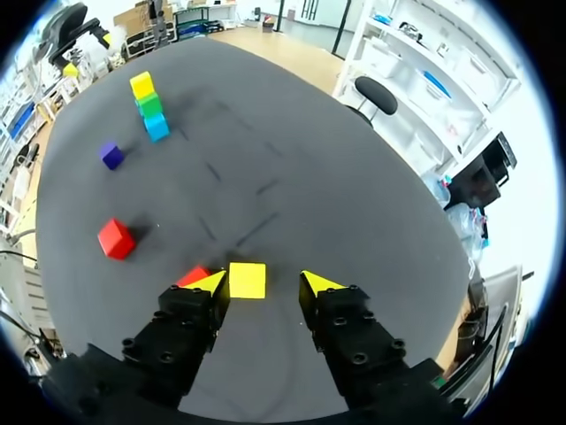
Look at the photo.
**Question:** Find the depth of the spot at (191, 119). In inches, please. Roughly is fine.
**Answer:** Measured from the camera, the spot at (191, 119) is 10 inches away.

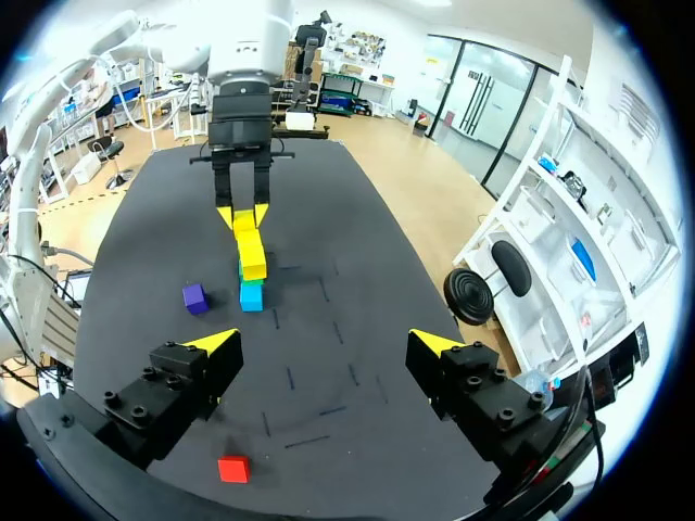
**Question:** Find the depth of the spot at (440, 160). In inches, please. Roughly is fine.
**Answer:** Measured from the camera, the spot at (440, 160) is 119 inches away.

